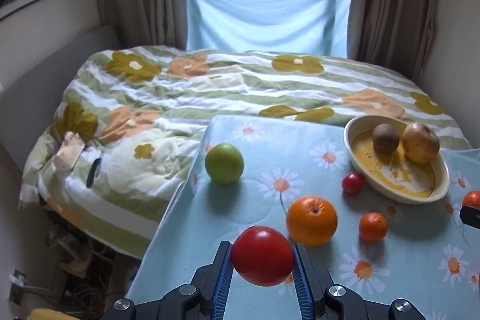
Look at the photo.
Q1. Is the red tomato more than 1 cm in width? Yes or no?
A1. Yes

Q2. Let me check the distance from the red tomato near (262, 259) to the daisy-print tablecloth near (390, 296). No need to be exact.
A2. Approximately 20 cm.

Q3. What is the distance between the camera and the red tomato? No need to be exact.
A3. 10 cm from the camera.

